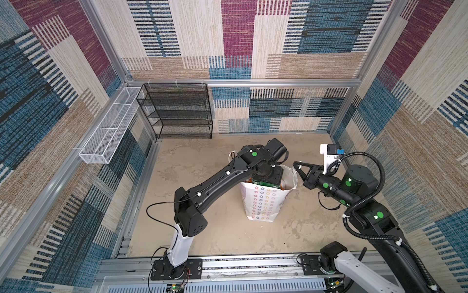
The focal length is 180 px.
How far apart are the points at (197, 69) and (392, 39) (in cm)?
88.0
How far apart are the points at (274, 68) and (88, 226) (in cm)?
106.7
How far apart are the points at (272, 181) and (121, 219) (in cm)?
76.4
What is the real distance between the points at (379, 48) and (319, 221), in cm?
84.1
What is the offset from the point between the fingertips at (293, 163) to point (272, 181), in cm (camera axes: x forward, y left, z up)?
3.2, 6.8, -6.7
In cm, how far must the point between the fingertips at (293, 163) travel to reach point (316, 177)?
11.1
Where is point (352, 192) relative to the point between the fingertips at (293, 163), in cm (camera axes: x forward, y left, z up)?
-16.0, -10.3, -6.5
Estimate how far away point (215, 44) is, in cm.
83.6
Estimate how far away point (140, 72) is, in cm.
93.1
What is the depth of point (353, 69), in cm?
95.8
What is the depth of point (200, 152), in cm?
115.0
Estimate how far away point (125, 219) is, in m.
0.928
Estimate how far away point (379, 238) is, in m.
0.442
